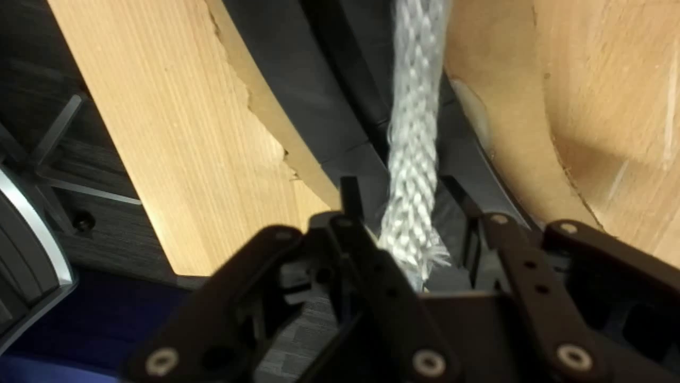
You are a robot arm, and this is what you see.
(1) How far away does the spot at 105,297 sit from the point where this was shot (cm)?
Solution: about 171.2 cm
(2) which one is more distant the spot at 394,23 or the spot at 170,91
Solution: the spot at 170,91
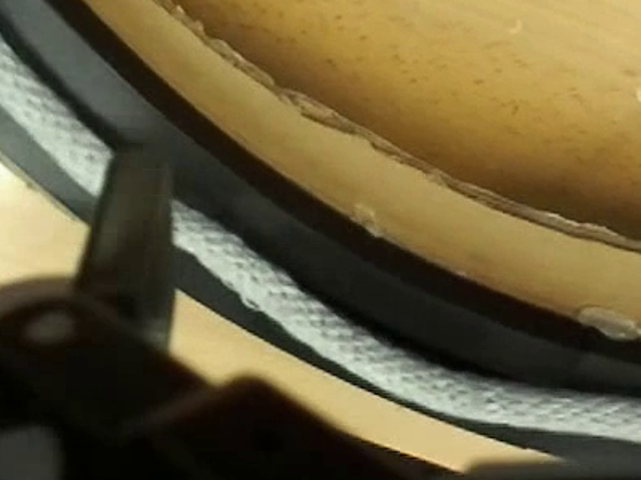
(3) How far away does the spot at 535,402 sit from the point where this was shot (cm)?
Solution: about 56.9 cm
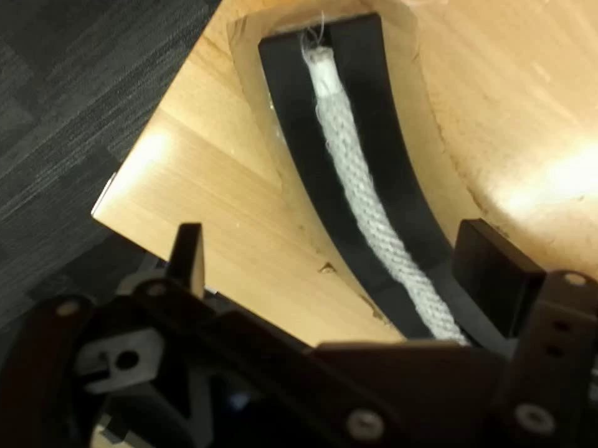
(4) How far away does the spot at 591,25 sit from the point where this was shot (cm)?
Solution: about 32.7 cm
